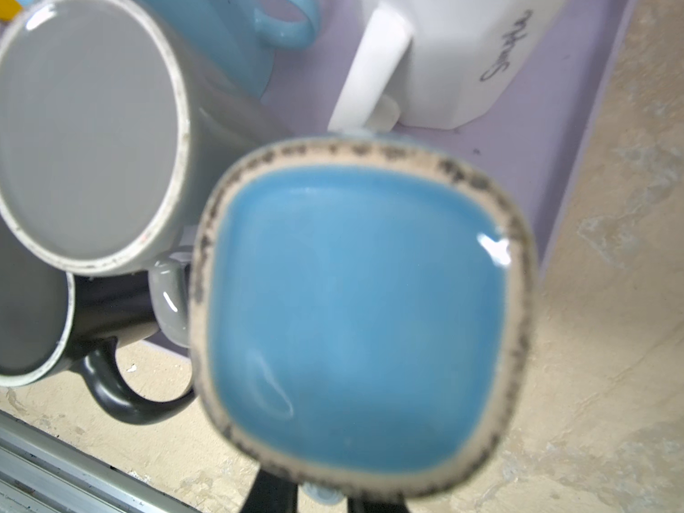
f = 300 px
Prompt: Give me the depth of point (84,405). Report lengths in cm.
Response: 23.3 centimeters.

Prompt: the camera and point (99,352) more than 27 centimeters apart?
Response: No.

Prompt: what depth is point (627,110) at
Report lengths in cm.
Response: 16.1 centimeters.

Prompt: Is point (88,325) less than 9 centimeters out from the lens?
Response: No.

